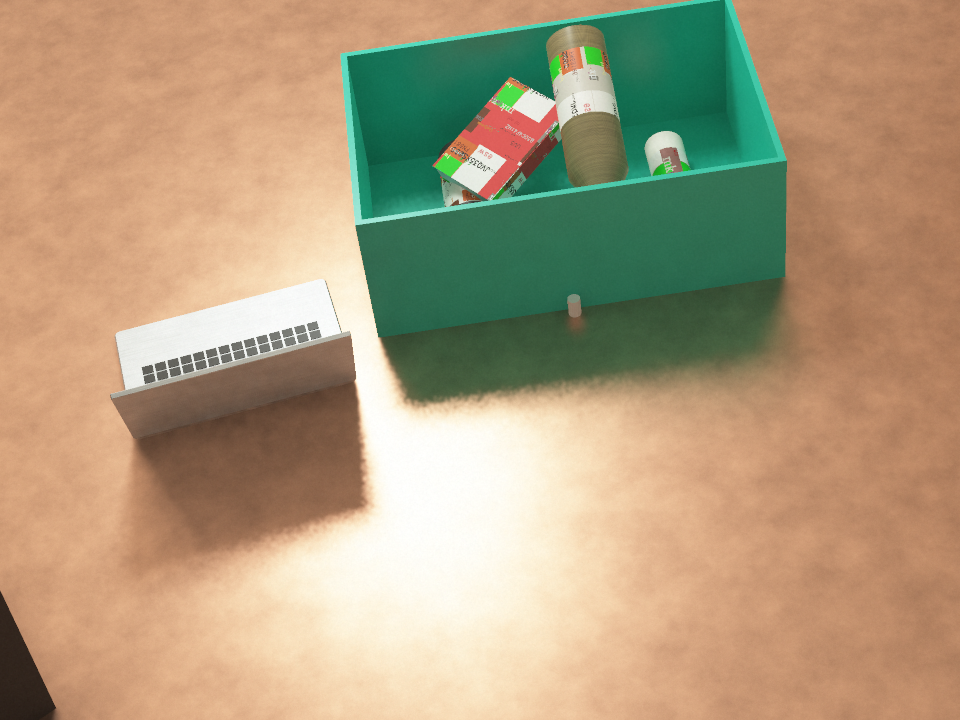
**Roughly how long would you say the book is in m?**
0.19 m

**What's the minimum gripper opening that fits around the bottle at (586,106) in m?**
0.09 m

**distance camera the laptop
Answer in m.**
2.75 m

**Camera-to-cap range in m?**
2.71 m

